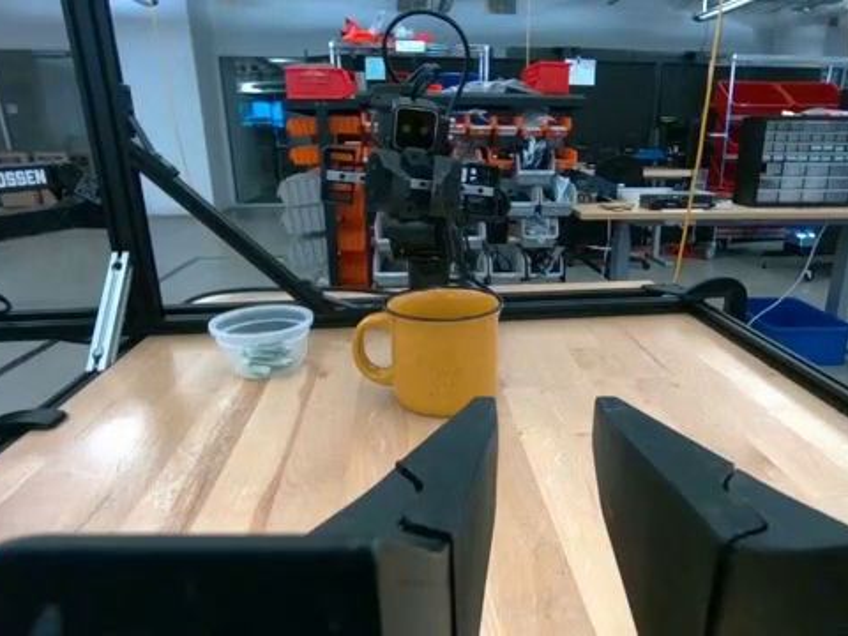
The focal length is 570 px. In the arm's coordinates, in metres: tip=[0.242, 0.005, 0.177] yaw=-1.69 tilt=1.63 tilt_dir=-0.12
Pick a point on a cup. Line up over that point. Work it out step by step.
Cup: at (439, 324)
Where the gripper would land: below the picture
Gap right in the picture ≈ -0.051 m
Gap up in the picture ≈ 0.356 m
Picture right, in the arm's axes = (cos(yaw), sin(yaw)) = (cos(-1.69), sin(-1.69)) = (-0.119, -0.993)
Picture up, in the arm's axes = (-sin(yaw), cos(yaw)) = (0.993, -0.119)
Move = gap right * picture right + gap up * picture up = -0.051 * (-0.119, -0.993) + 0.356 * (0.993, -0.119) = (0.360, 0.008) m
Goal = tip + move = (0.242, 0.005) + (0.360, 0.008) = (0.602, 0.013) m
Distance to move = sqrt(0.360^2 + 0.008^2) = 0.360 m
Lined up before moving (within 0.02 m)? 0.360 >= 0.02, so no
